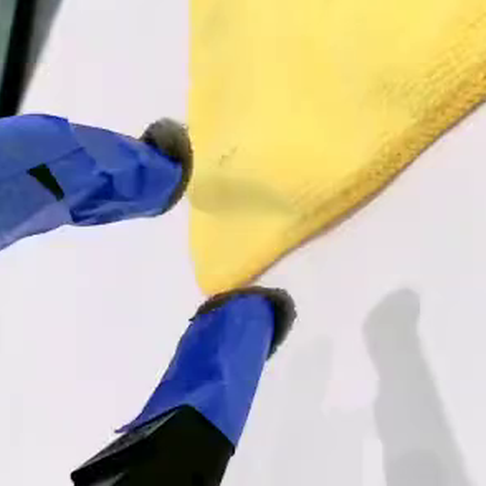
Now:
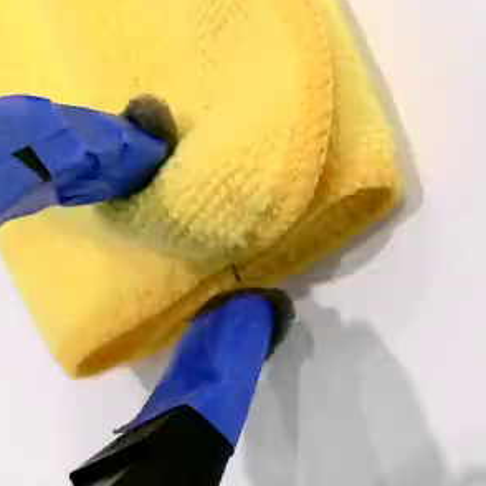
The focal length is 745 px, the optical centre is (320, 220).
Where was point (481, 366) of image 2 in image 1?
[475, 275]
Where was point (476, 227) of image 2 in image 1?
out of view
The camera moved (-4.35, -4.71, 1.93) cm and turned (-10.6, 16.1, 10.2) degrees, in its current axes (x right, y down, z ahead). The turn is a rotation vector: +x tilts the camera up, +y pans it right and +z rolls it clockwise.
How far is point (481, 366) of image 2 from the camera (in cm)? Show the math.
Same point in image 1: (475, 275)
Lens distortion: small
Without the rotation = (475, 275) rotated by (10.6, -16.1, -10.2) degrees = (259, 127)
Disparity in y = 127 - 366 = -239 px
Pixels from centre = 127 - 220 = -93 px
Depth = (focal length * move down - pixels from centre * move ahead) / disparity = (745 * (-4.71) - (-93) * 1.93) / (-239) = (-3508.95 - (-179.49)) / (-239) = -3329.46 / (-239) = 13.9 cm
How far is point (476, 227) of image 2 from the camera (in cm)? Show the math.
Same point in image 1: out of view, so can't triangulate
Estimated depth: about 14.0 cm
